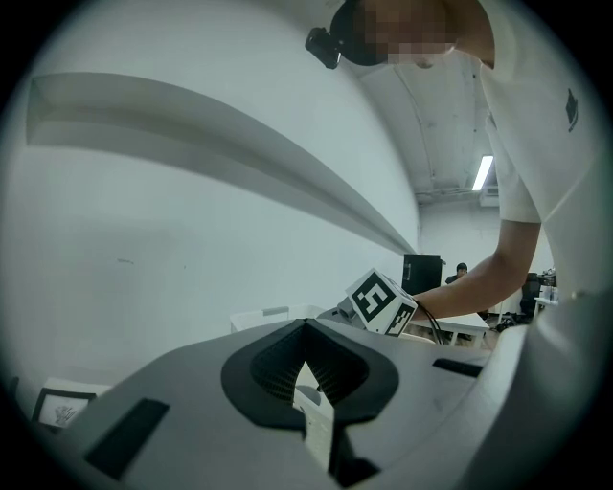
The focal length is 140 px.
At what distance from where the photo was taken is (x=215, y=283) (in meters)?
0.403

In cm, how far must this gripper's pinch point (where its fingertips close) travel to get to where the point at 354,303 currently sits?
11.3

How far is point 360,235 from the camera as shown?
3.348 feet

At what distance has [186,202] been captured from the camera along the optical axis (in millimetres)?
340

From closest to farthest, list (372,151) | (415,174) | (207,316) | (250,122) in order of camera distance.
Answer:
(250,122), (207,316), (372,151), (415,174)

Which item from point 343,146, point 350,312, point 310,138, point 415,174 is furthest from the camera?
point 415,174

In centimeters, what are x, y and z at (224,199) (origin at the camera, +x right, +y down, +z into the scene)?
(-26.5, -14.5, 41.7)

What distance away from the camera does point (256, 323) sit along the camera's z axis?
314 mm

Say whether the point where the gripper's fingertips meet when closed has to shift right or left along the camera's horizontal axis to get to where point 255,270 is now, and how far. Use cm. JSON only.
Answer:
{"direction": "left", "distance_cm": 19.4}

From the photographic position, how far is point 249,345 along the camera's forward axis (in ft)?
0.211

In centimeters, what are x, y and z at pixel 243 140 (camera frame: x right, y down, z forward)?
(-21.1, -34.9, 39.9)

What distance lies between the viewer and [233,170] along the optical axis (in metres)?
0.428

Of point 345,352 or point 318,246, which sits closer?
point 345,352

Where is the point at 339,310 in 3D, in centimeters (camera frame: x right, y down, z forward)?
(5.3, 10.8, 22.0)

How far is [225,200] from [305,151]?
1.029ft

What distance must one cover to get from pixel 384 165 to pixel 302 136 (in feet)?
3.189

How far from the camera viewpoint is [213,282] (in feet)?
1.308

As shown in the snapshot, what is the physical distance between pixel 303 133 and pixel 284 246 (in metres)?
0.432

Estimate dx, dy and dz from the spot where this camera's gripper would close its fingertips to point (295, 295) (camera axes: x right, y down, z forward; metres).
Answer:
(-0.060, 0.173, 0.513)

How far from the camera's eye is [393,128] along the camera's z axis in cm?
148.1

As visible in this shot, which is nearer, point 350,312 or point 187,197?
point 350,312

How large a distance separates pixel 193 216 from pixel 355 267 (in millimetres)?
949

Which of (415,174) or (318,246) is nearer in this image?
(318,246)

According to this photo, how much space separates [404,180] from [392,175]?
29.56 inches

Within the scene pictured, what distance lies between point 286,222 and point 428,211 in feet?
12.942

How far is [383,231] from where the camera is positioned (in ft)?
4.335

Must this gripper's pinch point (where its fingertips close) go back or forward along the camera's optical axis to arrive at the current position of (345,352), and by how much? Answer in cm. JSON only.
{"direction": "back", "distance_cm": 4.9}
